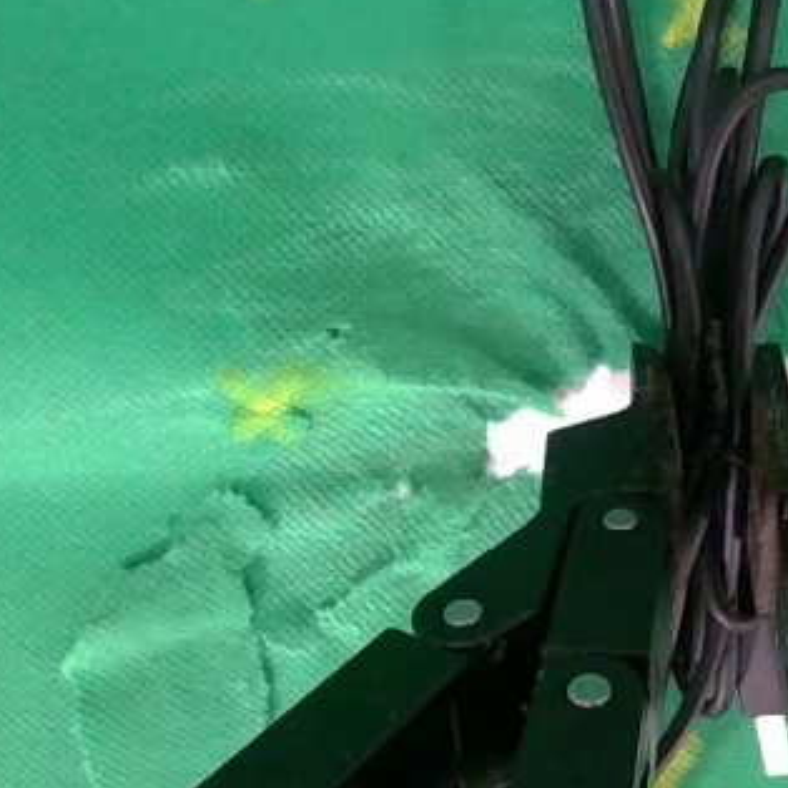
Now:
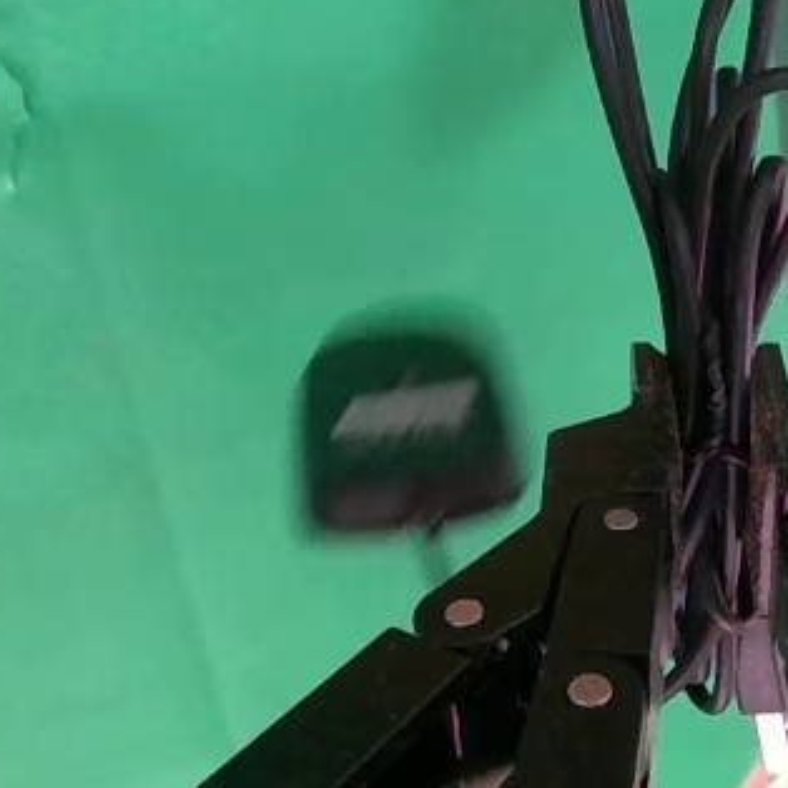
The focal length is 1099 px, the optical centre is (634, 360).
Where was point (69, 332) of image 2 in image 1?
out of view
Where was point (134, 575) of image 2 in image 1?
out of view
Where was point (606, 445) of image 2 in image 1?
on the gripper
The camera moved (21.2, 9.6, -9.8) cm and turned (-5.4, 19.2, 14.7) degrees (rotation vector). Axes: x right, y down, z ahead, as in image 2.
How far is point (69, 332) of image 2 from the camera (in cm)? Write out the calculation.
Same point in image 1: out of view, so can't triangulate
Depth by eye ≈ 33.1 cm
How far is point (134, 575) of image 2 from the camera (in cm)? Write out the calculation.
Same point in image 1: out of view, so can't triangulate
Depth by eye ≈ 35.5 cm
